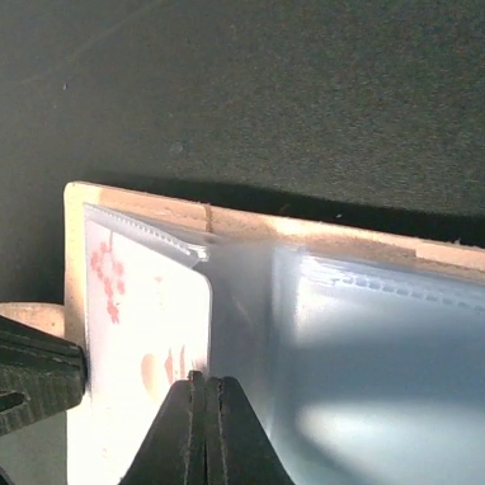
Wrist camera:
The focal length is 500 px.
In a straight line, how far is the red-marked card at (146, 300) from the fingertips, in centimetres? Round it. 3 centimeters
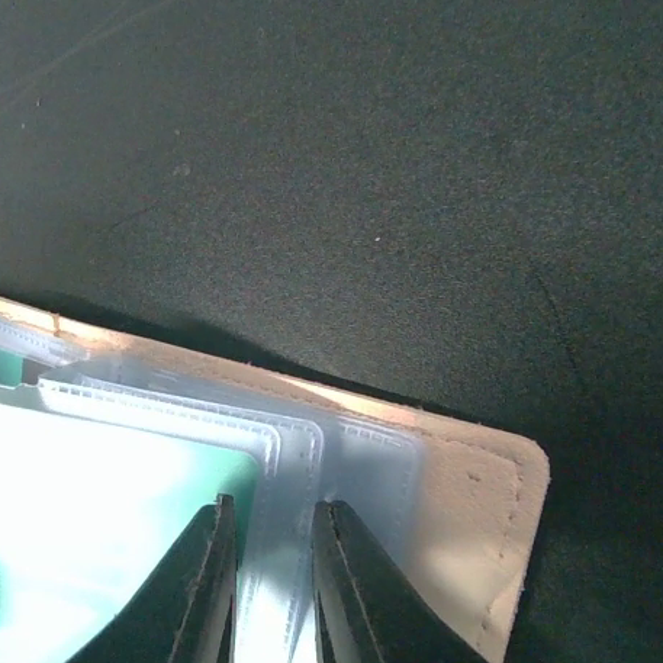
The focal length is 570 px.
In a straight line, how far is the teal credit card at (70, 507) from the fingertips, in centimetres? Round it. 4 centimeters
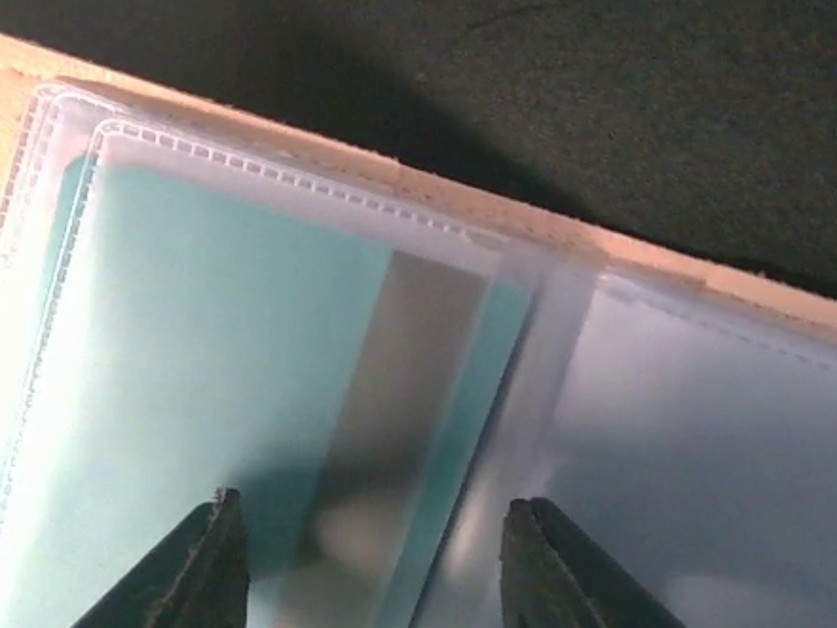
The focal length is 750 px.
In a straight line, how far is the teal credit card at (232, 344) from the fingertips, in centimetres? Round it. 3 centimeters
